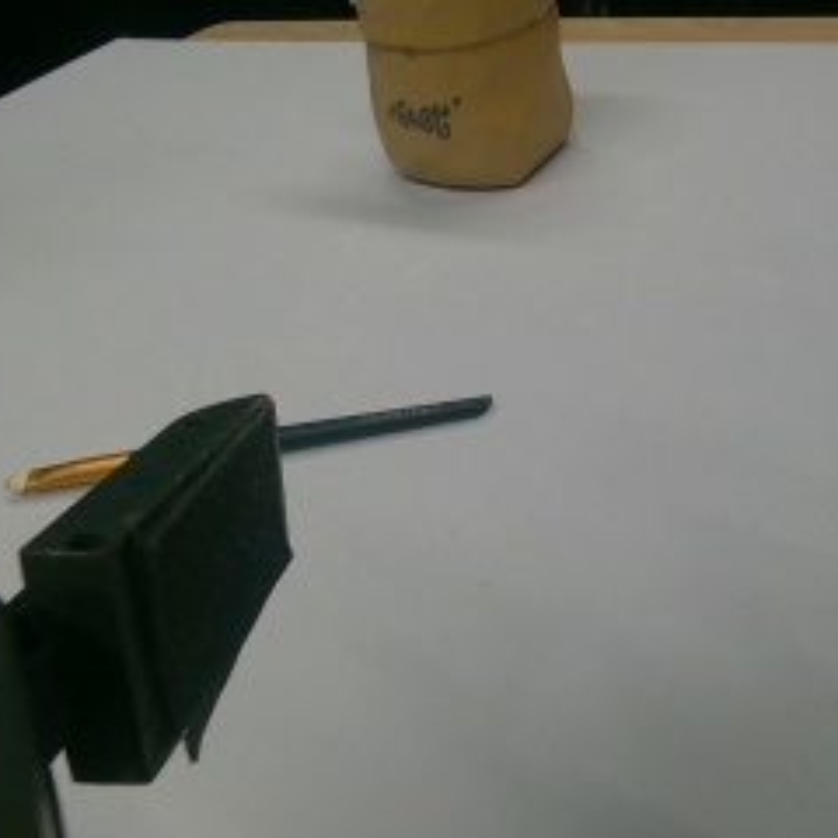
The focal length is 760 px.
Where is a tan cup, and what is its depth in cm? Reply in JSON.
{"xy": [473, 92], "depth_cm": 28.4}
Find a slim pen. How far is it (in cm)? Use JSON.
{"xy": [305, 438], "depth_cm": 22.1}
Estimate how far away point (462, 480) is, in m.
0.20
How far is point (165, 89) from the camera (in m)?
0.50
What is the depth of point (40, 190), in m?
0.41
